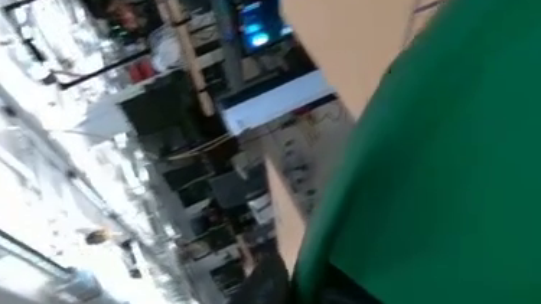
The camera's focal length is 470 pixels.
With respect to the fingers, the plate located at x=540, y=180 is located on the right.
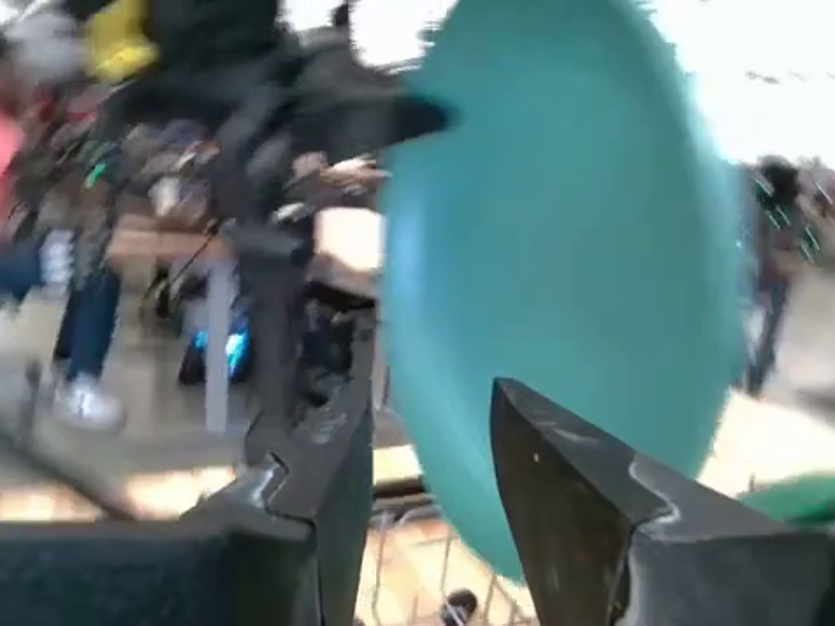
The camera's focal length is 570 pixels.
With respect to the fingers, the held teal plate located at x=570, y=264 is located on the right.
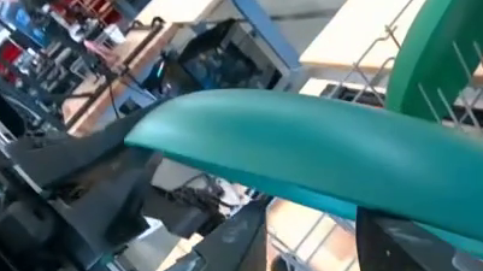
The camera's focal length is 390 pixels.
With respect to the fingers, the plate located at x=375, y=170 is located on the right.
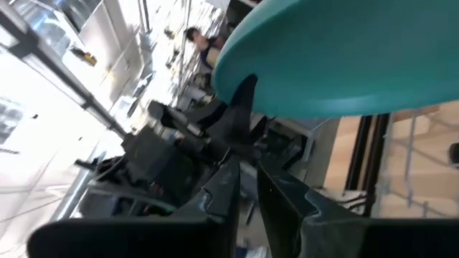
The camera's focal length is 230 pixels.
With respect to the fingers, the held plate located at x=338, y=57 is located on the right.
